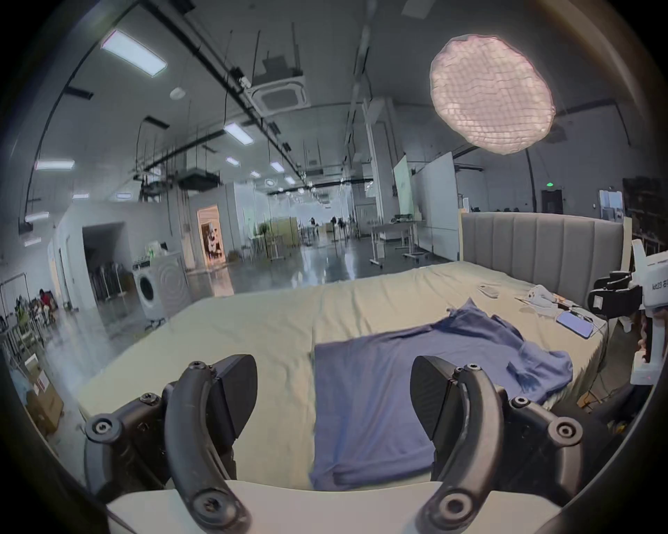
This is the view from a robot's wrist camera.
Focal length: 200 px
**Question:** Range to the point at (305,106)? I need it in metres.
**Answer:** About 2.97 metres

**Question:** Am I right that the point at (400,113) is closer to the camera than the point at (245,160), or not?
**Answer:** Yes

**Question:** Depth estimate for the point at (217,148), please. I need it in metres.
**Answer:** About 5.58 metres

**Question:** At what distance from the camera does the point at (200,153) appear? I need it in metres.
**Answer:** About 5.32 metres

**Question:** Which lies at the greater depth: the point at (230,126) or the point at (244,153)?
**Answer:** The point at (244,153)

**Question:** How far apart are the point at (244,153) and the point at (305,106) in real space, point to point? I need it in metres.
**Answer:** About 4.29 metres

